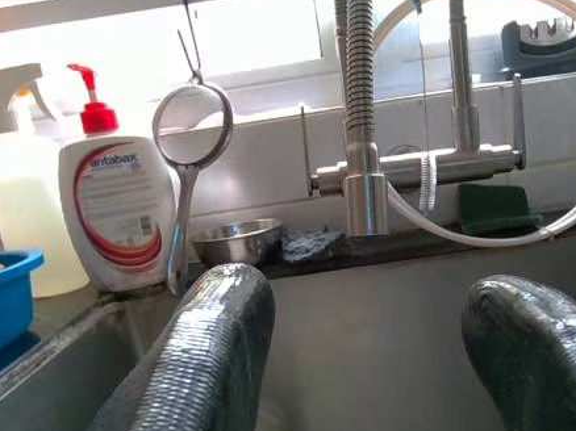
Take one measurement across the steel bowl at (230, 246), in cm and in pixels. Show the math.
Physical size ≈ 7.6 cm
Opposite edges: (196, 251), (280, 239)
Size in the image = √((280 - 196)² + (251 - 239)²) = 85 px
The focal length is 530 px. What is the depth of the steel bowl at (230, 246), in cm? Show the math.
Distance from the camera = focal length · physical size / size in the image = 530 · 7.6 / 85 = 47.4 cm
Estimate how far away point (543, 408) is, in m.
0.07
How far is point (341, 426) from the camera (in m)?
0.49
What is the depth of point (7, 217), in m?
0.47
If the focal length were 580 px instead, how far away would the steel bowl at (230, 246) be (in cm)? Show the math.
Distance from the camera = focal length · physical size / size in the image = 580 · 7.6 / 85 = 51.9 cm
